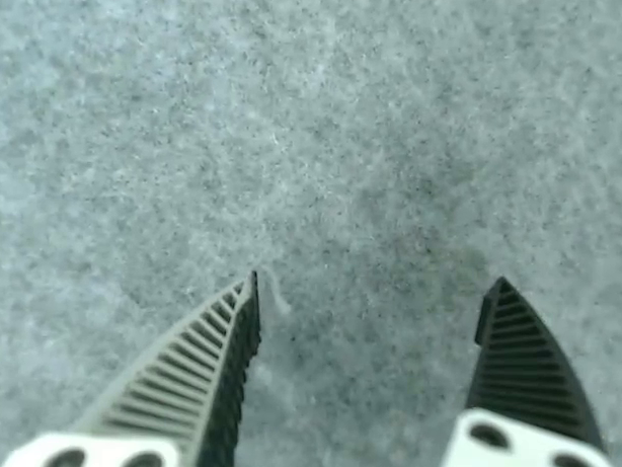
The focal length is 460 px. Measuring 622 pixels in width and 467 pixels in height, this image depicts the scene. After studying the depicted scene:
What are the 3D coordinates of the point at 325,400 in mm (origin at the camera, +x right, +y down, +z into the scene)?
(5, 52, 145)

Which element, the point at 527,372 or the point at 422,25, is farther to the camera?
the point at 422,25

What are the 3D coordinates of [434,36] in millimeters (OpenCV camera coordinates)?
(39, -63, 148)

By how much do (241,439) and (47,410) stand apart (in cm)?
5.4

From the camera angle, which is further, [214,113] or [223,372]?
[214,113]

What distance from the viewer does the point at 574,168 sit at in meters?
0.165

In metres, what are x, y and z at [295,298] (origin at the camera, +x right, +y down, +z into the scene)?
(-0.005, 0.020, 0.141)

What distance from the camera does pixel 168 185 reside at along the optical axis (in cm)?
12.9

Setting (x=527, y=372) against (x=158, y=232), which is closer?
(x=527, y=372)

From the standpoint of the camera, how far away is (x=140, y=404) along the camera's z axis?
8.2cm

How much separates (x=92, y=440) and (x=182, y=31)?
0.104 meters

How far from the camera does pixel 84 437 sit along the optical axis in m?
0.072

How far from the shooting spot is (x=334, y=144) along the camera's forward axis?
14.1 centimetres

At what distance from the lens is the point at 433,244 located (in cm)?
15.2

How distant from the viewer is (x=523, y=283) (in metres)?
0.163

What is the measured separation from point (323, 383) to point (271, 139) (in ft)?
0.252

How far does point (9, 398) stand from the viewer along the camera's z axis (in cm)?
12.2

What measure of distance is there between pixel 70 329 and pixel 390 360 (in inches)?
3.77

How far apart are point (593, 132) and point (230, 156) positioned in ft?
0.422

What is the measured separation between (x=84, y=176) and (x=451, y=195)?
0.111m

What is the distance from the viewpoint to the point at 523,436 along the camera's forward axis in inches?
2.86
